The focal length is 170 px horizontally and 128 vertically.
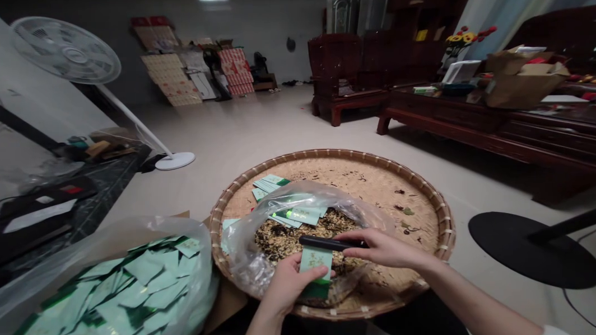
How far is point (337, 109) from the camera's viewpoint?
1.916m

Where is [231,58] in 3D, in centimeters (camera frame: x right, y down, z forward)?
(-152.7, -332.9, 410.8)

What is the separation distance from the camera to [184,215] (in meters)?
0.720

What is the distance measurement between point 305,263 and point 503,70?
1.456m

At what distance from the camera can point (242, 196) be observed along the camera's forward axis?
686 mm

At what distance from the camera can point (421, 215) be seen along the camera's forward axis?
19.35 inches

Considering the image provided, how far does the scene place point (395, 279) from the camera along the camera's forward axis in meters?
0.365

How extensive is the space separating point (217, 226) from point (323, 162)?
514 mm

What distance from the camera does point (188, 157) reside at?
5.968 ft

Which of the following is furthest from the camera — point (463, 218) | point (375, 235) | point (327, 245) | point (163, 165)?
point (163, 165)

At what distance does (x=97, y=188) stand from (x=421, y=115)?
2664mm

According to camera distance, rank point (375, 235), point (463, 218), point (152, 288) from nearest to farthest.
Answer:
point (375, 235) → point (152, 288) → point (463, 218)

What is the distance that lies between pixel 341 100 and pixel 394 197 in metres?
1.688

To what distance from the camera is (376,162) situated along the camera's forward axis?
2.232 feet

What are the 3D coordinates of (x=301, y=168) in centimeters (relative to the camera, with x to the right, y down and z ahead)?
(1.6, 0.7, 78.0)

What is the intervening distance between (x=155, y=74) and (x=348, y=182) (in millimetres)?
4901

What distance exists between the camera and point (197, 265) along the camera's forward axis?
33.1 cm

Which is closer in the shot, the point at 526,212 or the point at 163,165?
the point at 526,212

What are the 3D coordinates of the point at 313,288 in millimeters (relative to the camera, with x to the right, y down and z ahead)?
(27, 277, 297)

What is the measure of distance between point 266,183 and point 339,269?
1.475 ft

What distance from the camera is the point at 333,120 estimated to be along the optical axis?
203.9cm

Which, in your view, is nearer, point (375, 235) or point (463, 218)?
point (375, 235)
